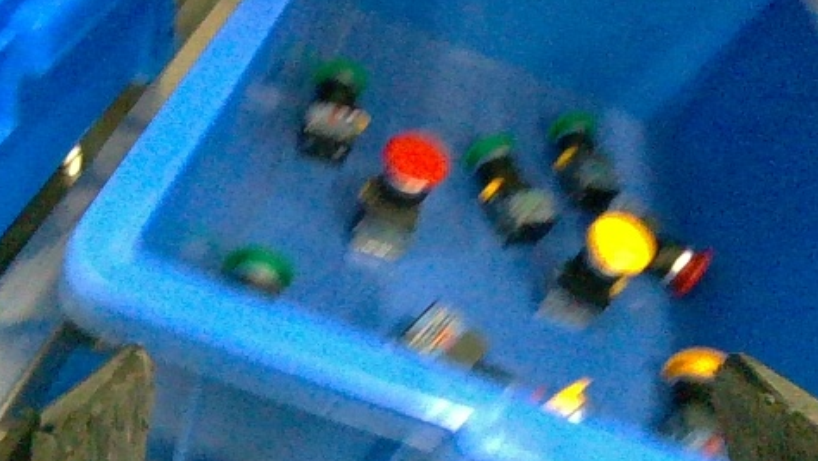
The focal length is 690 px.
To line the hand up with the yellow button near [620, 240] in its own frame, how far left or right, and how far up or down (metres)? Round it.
Right 0.14 m; down 0.14 m.
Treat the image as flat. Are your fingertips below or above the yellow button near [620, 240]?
Below.
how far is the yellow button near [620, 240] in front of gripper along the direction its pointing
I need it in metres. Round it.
0.27 m.
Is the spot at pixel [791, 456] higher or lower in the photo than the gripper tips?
Lower.
